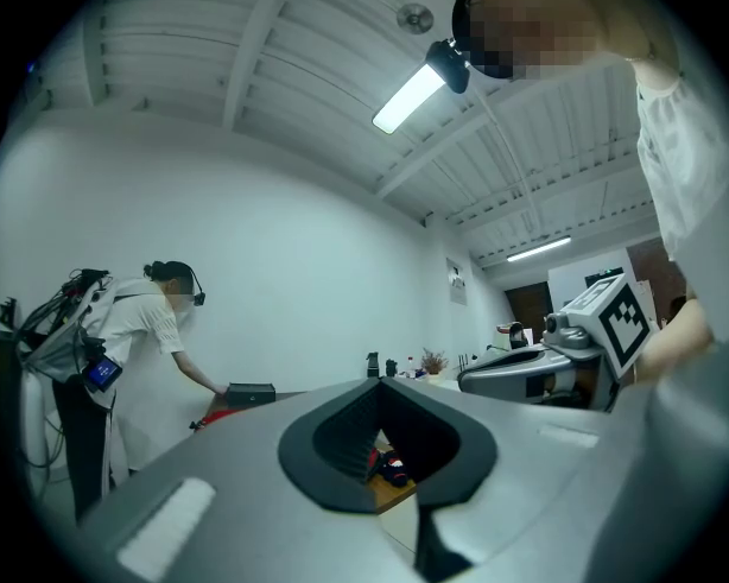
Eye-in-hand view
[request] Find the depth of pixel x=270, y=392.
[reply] About 809 mm from the camera.
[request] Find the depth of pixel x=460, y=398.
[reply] About 71 mm from the camera.
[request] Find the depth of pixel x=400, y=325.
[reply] About 1730 mm from the camera.
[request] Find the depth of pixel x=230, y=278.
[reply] About 973 mm from the camera.
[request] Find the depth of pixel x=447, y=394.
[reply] About 78 mm from the camera.
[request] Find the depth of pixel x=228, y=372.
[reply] About 851 mm from the camera.
